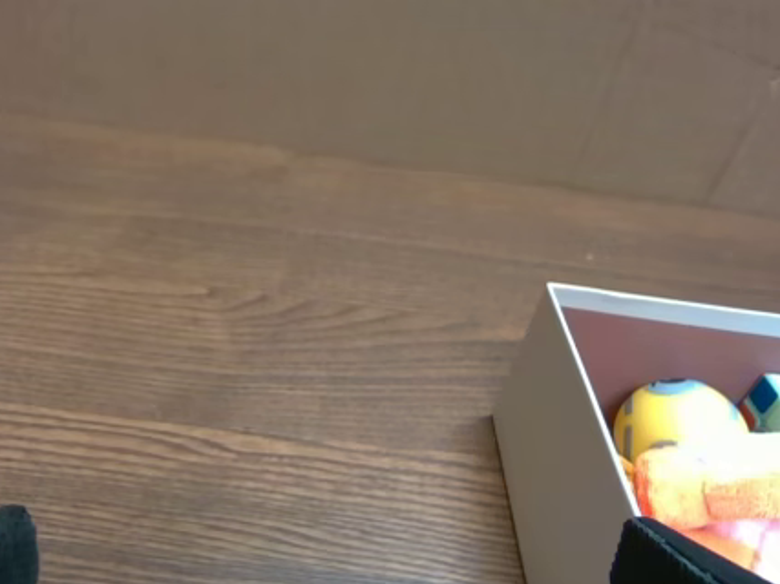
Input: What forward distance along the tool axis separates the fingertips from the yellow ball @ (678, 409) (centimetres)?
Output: approx. 16.5 centimetres
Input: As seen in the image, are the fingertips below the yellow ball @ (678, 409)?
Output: yes
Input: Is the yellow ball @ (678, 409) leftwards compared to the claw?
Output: no
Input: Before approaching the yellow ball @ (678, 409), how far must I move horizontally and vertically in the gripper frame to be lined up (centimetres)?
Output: right: 16.7 centimetres and down: 8.7 centimetres
